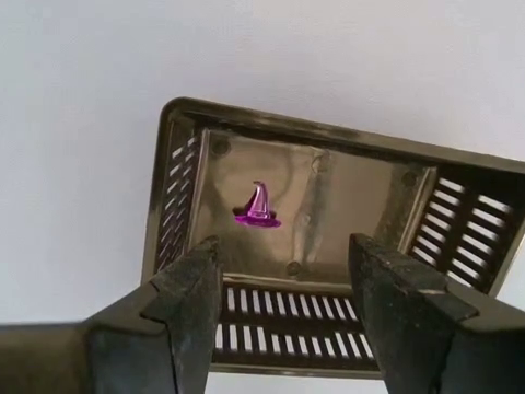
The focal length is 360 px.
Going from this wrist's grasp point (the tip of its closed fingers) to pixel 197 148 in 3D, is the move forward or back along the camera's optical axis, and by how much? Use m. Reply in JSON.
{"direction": "forward", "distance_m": 0.053}

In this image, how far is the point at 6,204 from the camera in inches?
6.58

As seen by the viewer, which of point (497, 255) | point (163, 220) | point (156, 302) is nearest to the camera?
point (156, 302)

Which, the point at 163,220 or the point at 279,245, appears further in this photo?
the point at 279,245

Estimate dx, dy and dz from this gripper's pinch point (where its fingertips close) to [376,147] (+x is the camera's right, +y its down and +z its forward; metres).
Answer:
(0.035, -0.037, 0.023)

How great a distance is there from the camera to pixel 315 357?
165 millimetres

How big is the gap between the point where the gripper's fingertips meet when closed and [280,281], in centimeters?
9.2

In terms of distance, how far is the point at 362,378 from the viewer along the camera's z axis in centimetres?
16.5

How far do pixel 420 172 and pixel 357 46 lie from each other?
0.07 m

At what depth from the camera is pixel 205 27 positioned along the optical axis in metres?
0.16

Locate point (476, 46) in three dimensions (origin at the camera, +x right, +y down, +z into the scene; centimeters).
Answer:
(10.6, -7.4, 17.8)

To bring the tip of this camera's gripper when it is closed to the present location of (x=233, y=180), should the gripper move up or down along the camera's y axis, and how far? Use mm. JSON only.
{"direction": "up", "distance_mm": 27}

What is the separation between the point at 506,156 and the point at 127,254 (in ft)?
0.70

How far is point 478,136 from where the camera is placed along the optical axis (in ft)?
0.63

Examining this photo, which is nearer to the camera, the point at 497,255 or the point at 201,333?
the point at 201,333

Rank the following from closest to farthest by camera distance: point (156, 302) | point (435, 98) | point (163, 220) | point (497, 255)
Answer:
point (156, 302) → point (163, 220) → point (497, 255) → point (435, 98)

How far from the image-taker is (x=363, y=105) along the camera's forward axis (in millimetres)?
179

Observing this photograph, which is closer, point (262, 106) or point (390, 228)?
point (262, 106)

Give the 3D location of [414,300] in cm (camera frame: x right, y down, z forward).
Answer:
(3.0, 2.1, 7.2)

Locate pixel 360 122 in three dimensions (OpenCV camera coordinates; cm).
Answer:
(4.9, -3.8, 18.1)

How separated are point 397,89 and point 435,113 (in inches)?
1.00

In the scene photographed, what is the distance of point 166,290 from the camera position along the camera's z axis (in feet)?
0.23

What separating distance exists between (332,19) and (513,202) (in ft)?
0.37

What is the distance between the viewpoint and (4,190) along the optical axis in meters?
0.17

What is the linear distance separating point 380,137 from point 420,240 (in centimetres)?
9.4

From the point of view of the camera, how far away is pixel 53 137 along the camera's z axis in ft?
0.53

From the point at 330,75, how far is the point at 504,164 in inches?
3.25
